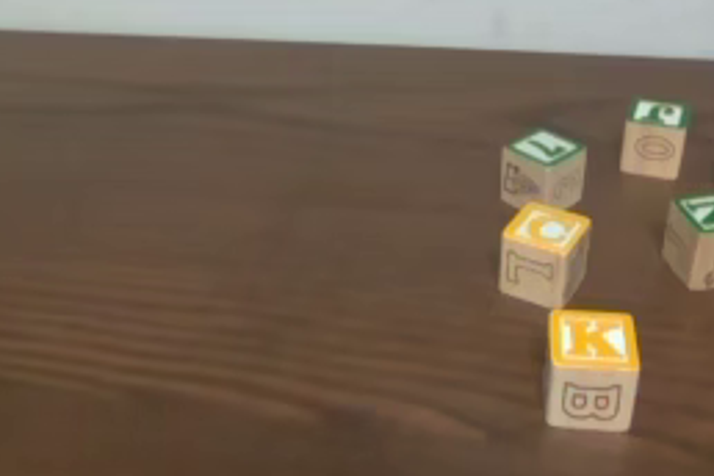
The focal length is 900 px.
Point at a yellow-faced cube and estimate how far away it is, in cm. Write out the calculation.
Position in the image: (593, 347)
Edges: (592, 314), (592, 430)
Size in pixels = 430 - 314 = 116 px
Physical size ~ 4.1 cm
Distance from the camera = focal length * physical size / size in pixels = 900 * 4.1 / 116 = 31.8 cm
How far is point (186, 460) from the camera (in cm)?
31.3
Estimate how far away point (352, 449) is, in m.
0.316
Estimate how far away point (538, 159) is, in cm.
42.7
